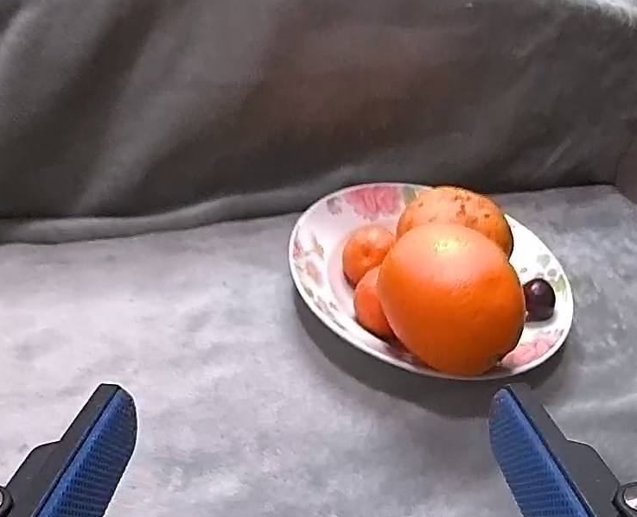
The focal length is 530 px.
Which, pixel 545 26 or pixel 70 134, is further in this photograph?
pixel 545 26

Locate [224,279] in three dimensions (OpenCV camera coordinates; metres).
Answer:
(-0.058, 0.013, 0.326)

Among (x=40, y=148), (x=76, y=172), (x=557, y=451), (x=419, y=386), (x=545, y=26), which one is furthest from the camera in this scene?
(x=545, y=26)

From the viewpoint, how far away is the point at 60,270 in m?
0.312

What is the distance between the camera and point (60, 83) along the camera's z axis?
0.277m

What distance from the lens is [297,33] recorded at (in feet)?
1.022

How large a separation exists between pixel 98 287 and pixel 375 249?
17.0 cm

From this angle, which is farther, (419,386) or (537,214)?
(537,214)

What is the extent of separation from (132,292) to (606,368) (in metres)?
0.298

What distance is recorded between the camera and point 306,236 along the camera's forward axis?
1.065ft

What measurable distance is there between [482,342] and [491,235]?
0.321ft

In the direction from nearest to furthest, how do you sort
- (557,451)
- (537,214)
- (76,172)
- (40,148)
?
(557,451) → (40,148) → (76,172) → (537,214)

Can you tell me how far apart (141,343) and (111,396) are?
176 mm

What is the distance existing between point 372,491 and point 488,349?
8.3 centimetres

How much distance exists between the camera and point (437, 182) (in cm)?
43.4

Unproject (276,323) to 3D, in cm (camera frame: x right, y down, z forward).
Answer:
(-2.4, 3.7, 30.3)

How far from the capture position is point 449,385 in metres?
0.279

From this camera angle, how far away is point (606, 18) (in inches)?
15.12

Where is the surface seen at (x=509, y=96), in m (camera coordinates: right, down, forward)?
(0.157, -0.133, 0.403)

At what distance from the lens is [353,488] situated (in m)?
0.225

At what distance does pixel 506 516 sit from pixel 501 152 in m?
0.314

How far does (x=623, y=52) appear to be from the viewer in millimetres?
409

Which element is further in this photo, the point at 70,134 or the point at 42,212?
the point at 42,212
